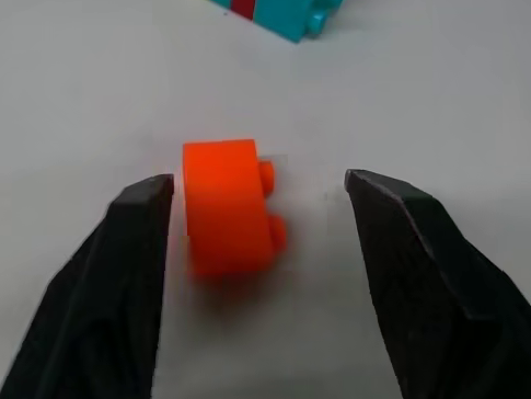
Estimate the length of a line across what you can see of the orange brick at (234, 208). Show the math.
Real span ≈ 1.9 cm
Edge pixels: (186, 213), (266, 206)
Span in pixels = sqrt((266 - 186)^2 + (213 - 206)^2) = 80 px
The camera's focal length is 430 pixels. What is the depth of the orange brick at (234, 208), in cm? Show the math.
Depth = focal length * real span / span in pixels = 430 * 1.9 / 80 = 10.2 cm
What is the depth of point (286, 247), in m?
0.11
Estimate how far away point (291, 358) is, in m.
0.10
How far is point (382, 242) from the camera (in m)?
0.08
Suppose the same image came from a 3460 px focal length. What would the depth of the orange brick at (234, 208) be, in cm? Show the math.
Depth = focal length * real span / span in pixels = 3460 * 1.9 / 80 = 82.2 cm
